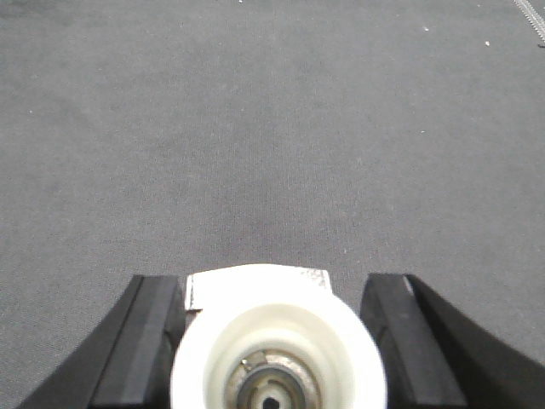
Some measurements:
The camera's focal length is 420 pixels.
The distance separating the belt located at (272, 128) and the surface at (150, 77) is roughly 193 mm.
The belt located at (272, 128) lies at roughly 530 mm from the camera.
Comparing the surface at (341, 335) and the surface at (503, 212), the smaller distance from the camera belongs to the surface at (341, 335).
